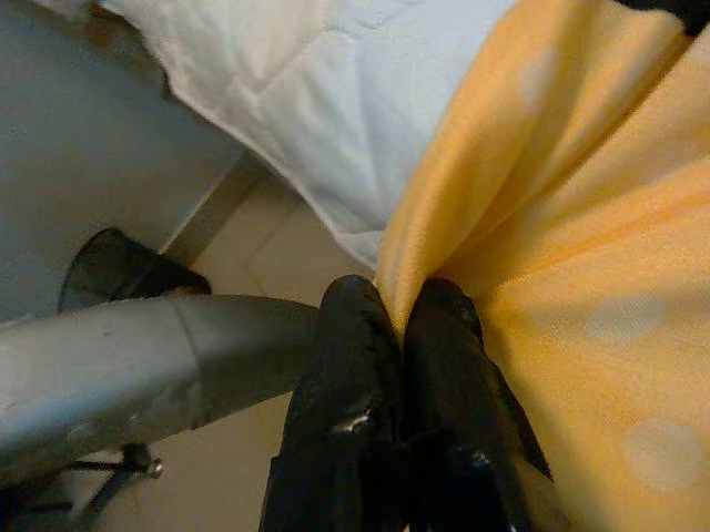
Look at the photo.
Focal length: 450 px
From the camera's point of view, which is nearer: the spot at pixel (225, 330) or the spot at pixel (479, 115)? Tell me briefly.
The spot at pixel (479, 115) sits closer.
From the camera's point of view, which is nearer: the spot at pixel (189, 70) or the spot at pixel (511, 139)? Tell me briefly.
The spot at pixel (511, 139) sits closer.
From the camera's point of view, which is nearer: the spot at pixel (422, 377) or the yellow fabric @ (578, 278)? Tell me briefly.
The spot at pixel (422, 377) sits closer.
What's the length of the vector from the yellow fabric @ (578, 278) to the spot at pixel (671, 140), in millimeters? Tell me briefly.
Close to 29 mm.
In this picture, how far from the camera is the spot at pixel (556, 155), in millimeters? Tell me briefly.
The camera is 87 mm from the spot at pixel (556, 155).
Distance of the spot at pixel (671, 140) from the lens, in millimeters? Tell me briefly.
It's about 80 mm away.
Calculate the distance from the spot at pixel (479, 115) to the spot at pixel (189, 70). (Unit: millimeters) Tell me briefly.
approx 370 mm
